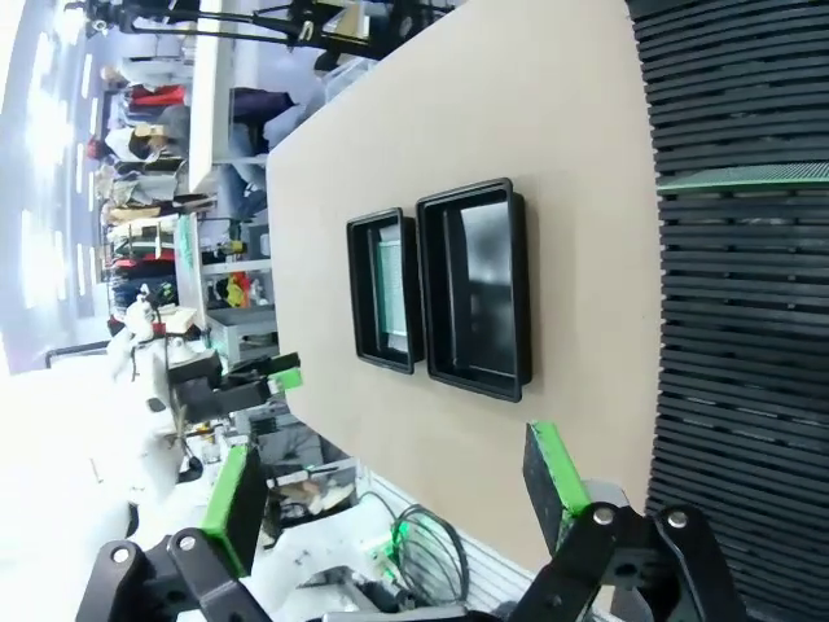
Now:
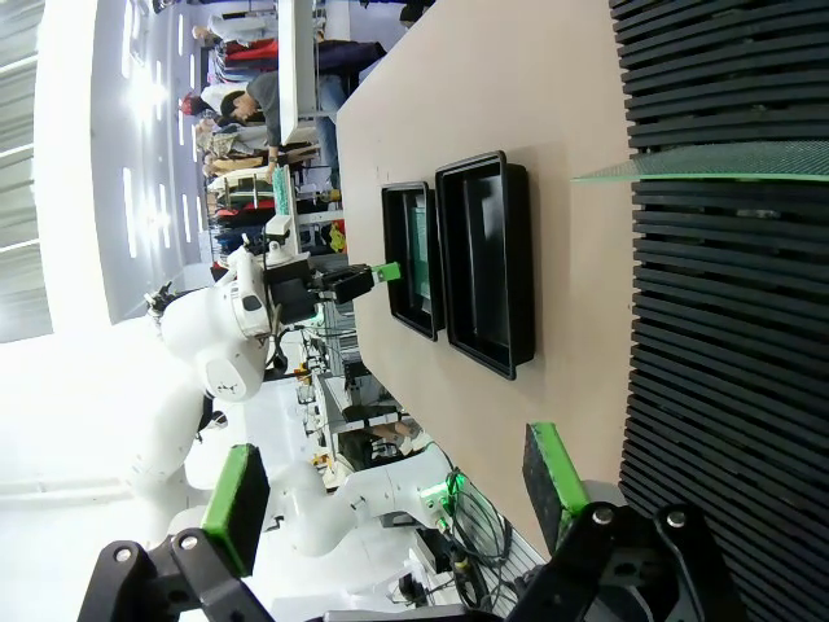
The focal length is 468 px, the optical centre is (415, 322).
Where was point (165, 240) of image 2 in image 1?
[60, 291]
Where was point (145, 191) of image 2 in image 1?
[43, 237]
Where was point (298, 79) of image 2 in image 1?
[215, 123]
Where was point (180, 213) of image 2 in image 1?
[75, 263]
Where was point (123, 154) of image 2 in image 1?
[25, 196]
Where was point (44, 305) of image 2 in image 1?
out of view
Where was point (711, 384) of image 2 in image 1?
[744, 367]
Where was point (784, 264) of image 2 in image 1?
[803, 259]
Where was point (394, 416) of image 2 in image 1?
[303, 474]
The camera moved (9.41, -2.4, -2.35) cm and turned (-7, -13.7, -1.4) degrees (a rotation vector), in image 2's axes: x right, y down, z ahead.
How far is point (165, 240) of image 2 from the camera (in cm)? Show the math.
In image 1: (60, 291)
Lens distortion: too large to triangulate
Depth ≈ 587.6 cm
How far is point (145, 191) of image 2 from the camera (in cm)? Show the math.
In image 1: (43, 237)
Lens distortion: too large to triangulate
Depth ≈ 497.8 cm
